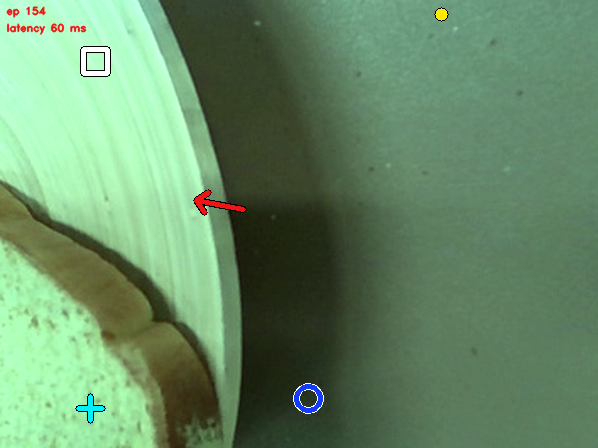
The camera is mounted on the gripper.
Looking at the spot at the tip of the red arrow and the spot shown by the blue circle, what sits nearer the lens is the spot at the tip of the red arrow.
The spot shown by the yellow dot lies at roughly 15 centimetres from the camera.
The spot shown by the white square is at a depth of 15 centimetres.
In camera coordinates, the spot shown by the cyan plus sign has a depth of 15 centimetres.
